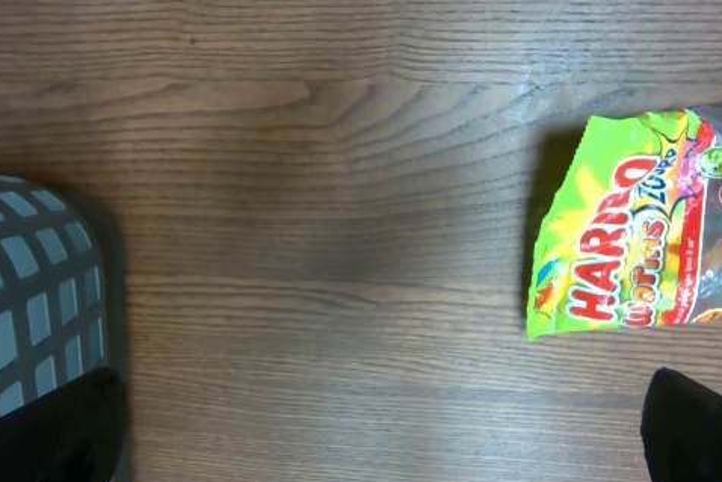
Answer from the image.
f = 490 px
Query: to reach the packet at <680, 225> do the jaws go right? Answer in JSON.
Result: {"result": true}
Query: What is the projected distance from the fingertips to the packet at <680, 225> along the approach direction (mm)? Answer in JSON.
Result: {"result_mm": 167}
